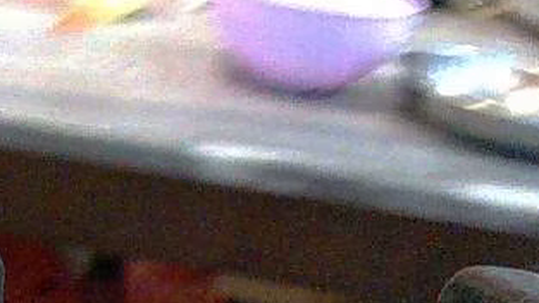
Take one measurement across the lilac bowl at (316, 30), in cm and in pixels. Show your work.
Physical size ≈ 12.6 cm
Edge pixels: (214, 13), (406, 45)
Apparent size = √((406 − 214)² + (45 − 13)²) = 195 px
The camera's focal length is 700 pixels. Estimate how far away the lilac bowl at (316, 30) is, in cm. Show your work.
Depth = focal length × physical size / apparent size = 700 × 12.6 / 195 = 45.2 cm
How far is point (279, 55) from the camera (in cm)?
44.0
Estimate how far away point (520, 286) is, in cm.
8.9
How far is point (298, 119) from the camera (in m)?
0.432
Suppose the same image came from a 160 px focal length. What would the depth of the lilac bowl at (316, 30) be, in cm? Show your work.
Depth = focal length × physical size / apparent size = 160 × 12.6 / 195 = 10.3 cm
